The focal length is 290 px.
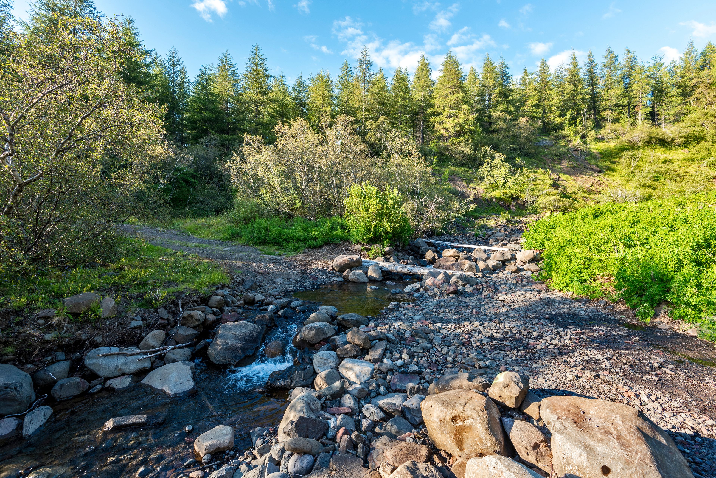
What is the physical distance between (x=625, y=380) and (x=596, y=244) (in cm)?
569

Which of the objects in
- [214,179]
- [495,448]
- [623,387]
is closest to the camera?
[495,448]

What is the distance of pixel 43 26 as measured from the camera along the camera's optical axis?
21.6ft

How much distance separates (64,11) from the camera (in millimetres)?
19484

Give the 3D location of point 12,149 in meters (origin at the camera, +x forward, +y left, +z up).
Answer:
(5.49, 6.52, 1.69)

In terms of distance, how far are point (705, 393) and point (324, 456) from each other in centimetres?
575

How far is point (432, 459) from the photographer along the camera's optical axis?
3.50 meters

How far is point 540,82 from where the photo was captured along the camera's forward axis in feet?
185

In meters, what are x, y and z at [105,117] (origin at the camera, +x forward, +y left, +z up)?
(6.79, 5.91, 2.84)

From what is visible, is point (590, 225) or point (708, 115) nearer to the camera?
point (590, 225)

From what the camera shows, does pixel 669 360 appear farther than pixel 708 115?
No

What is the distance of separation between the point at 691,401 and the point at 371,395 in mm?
4701

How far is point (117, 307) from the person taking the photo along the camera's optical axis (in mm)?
6836

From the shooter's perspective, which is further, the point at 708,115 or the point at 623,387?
the point at 708,115

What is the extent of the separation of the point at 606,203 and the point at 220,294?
64.2ft

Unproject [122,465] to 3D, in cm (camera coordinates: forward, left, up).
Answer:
(388, 314, -302)

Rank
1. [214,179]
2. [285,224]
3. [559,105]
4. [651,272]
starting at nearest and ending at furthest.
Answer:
[651,272]
[285,224]
[214,179]
[559,105]

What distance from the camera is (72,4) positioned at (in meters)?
22.9

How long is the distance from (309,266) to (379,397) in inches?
372

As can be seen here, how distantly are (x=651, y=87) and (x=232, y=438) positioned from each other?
7430 cm

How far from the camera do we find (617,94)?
1965 inches

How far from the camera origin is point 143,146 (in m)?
9.99

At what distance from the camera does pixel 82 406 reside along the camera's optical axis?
4992mm
